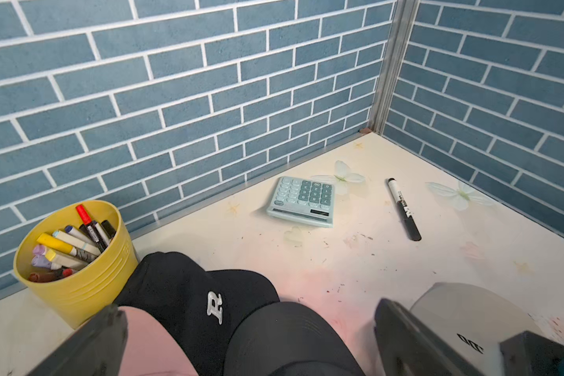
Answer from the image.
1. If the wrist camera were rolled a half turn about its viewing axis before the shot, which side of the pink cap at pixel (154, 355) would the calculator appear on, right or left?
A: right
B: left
B
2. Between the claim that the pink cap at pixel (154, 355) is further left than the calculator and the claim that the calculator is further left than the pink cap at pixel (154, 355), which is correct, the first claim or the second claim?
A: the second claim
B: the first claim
B
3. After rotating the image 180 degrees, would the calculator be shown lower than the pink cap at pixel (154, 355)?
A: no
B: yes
B
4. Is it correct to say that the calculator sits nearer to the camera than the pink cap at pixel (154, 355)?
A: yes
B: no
B
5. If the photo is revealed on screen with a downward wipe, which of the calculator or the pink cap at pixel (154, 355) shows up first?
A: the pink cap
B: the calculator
B
